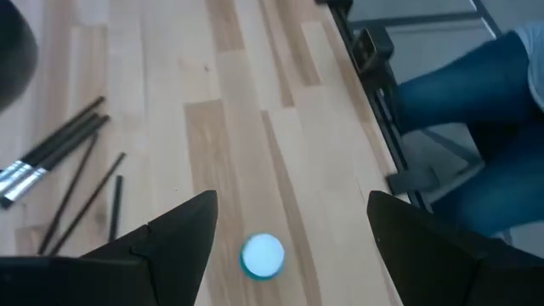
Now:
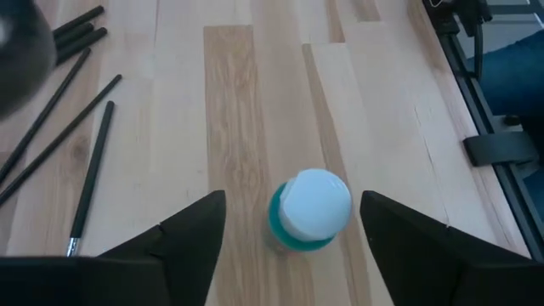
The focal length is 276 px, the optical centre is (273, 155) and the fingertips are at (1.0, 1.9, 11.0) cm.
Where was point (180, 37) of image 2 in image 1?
[166, 115]
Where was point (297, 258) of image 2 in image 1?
[268, 281]
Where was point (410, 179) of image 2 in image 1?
[347, 212]
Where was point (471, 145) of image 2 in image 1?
[390, 180]
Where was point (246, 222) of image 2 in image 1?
[229, 257]
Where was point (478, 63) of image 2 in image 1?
[394, 113]
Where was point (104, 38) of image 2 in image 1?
[108, 122]
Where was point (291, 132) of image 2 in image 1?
[257, 183]
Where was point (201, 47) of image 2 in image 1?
[183, 122]
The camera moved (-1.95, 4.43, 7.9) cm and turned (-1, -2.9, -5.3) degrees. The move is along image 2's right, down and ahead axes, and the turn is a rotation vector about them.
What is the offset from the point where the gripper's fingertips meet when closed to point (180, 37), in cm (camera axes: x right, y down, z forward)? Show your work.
Same point in image 1: (166, 115)
Lens distortion: small
Without the rotation = (166, 115) rotated by (1, 2.9, 5.3) degrees = (186, 102)
Parallax in y = 102 - 37 = 65 px
Pixels from centre = 102 - 155 = -53 px
Depth = (focal length * move down - pixels from centre * move ahead) / parallax = (276 * 4.43 - (-53) * 7.9) / 65 = (1222.68 - (-418.7)) / 65 = 1641.38 / 65 = 25.3 cm
Right of the camera ~ -8.6 cm
Down from the camera ~ -10.9 cm
From the fingertips = (right, down, depth) - fingertips = (-8.6, -10.9, 25.3) - (1.0, 1.9, 11.0) = (-9.6, -12.8, 14.3) cm
Between the fingers? no
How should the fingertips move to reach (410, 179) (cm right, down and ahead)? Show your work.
Same point in image 1: (347, 212)
Lens distortion: small
Without the rotation = (347, 212) rotated by (1, 2.9, 5.3) degrees = (356, 215)
Parallax in x = 356 - 410 = -54 px
Pixels from centre = 356 - 273 = 83 px
Depth = (focal length * move right - pixels from centre * move ahead) / parallax = (276 * (-1.95) - 83 * 7.9) / (-54) = (-538.2 - 655.7) / (-54) = -1193.9 / (-54) = 22.1 cm
Right of the camera = (x - centre x) * depth / focal length = (410 - 273) * 22.1 / 276 = 11.0 cm
Down from the camera = (y - centre y) * depth / focal length = (179 - 155) * 22.1 / 276 = 1.9 cm
From the fingertips = (right, down, depth) - fingertips = (11.0, 1.9, 22.1) - (1.0, 1.9, 11.0) = (10.0, 0.0, 11.1) cm
Between the fingers? no
